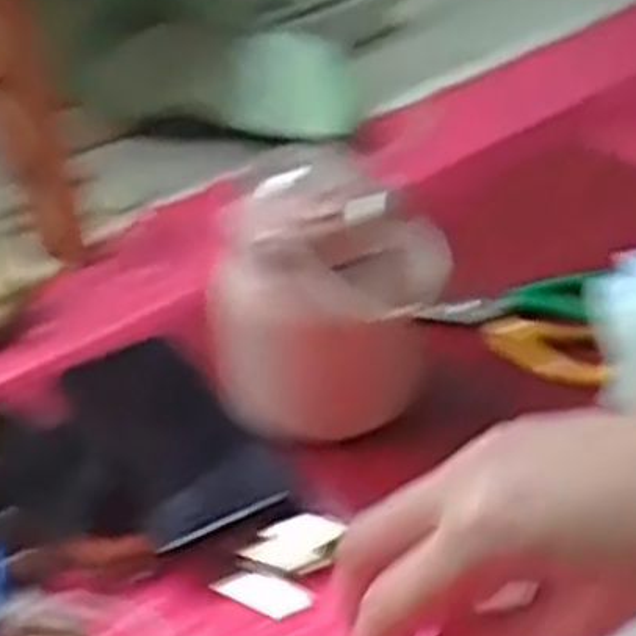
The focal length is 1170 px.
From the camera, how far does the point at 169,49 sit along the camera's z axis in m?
0.900

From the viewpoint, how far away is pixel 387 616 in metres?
0.306

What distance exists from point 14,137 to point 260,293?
9.48 inches

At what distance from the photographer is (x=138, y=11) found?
2.991 ft

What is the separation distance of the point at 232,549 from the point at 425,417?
12.5 cm

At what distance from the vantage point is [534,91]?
0.965 metres

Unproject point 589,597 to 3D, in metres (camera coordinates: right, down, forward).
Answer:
(0.071, 0.073, 0.297)

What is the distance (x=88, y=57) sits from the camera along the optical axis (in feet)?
3.070

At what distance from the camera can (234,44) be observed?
2.886 ft

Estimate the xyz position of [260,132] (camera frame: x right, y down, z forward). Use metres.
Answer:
(-0.040, -0.136, 0.914)

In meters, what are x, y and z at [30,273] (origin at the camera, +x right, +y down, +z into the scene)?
(-0.175, -0.025, 0.766)

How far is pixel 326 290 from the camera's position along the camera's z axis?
1.805 ft

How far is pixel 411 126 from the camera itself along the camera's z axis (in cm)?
95.9

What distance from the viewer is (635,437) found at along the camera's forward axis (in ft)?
0.996

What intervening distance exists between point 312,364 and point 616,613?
29.6cm

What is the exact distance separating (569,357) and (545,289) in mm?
69
